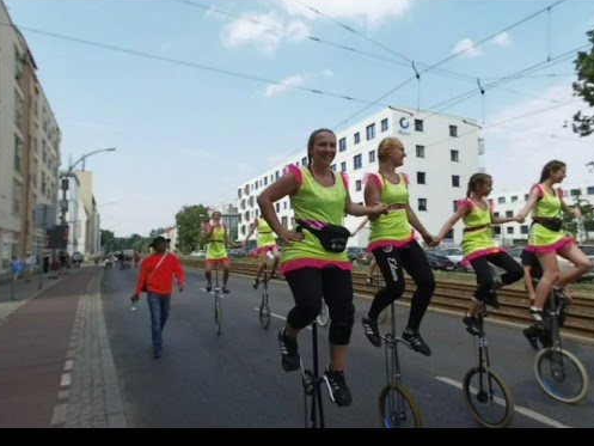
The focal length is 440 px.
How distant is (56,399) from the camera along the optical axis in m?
5.10

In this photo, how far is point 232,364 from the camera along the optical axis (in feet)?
21.5

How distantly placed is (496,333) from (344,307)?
232 inches

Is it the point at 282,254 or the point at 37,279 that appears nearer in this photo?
the point at 282,254

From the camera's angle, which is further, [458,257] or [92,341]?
[458,257]

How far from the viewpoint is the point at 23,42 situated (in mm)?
34429

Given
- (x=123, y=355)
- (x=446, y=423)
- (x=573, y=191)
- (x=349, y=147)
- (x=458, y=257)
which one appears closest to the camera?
(x=446, y=423)

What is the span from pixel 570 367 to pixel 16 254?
1398 inches

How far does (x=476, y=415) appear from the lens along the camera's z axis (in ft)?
13.3

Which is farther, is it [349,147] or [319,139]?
[349,147]

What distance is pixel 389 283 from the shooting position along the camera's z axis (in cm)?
401

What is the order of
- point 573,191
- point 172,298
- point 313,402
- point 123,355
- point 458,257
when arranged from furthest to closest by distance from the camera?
point 573,191, point 458,257, point 172,298, point 123,355, point 313,402

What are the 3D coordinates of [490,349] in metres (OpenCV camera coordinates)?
(3.00, 1.96, 6.76)

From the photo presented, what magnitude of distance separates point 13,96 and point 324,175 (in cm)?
3420

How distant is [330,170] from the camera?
142 inches

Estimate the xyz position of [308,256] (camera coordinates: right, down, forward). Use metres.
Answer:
(0.09, 0.24, 3.24)

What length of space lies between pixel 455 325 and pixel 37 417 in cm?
729

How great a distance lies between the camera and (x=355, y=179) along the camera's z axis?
55.3 meters

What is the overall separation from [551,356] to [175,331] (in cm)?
730

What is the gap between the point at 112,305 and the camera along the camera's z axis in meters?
15.2

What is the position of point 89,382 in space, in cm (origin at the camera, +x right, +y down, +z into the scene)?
(-264, 202, 580)

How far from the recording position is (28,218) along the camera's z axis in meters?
35.1

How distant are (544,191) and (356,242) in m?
50.1
